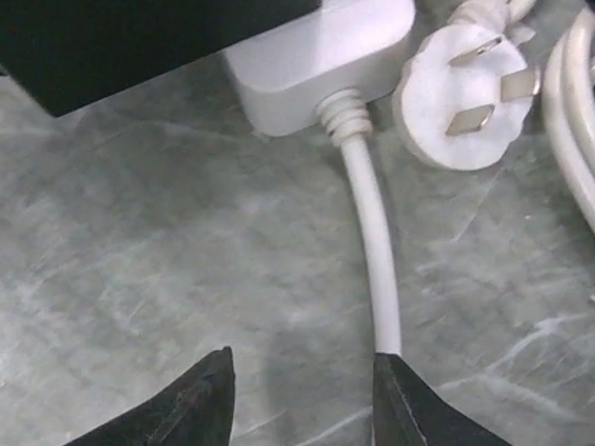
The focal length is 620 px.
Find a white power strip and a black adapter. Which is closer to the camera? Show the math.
White power strip: at (335, 52), depth ≈ 15.3 cm
Black adapter: at (86, 19), depth ≈ 12.3 cm
Depths: 12.3 < 15.3
Answer: black adapter
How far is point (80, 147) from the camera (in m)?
0.18
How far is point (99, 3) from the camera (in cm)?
12.0
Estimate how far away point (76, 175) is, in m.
0.18
